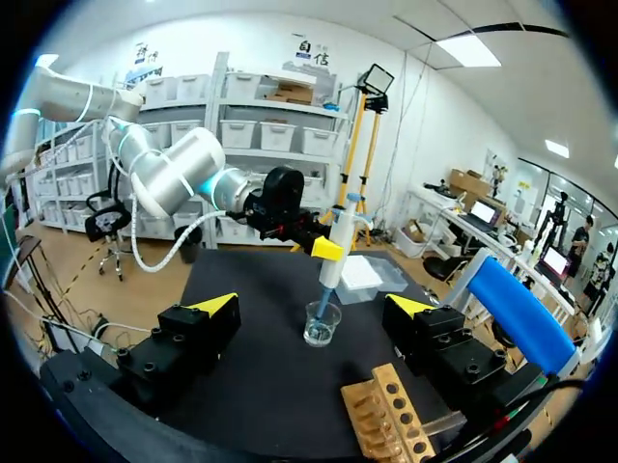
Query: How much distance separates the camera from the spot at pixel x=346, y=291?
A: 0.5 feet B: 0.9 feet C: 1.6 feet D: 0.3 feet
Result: C: 1.6 feet
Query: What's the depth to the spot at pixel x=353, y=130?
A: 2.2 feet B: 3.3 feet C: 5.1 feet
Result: C: 5.1 feet
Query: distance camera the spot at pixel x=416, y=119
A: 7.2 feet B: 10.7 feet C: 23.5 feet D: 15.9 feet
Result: A: 7.2 feet
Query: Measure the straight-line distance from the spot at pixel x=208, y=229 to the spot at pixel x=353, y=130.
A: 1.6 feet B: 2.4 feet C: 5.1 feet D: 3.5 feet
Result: C: 5.1 feet
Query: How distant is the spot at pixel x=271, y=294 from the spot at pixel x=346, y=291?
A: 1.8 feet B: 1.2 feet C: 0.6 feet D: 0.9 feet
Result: C: 0.6 feet
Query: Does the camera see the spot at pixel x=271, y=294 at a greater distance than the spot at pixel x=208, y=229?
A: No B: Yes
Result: A: No
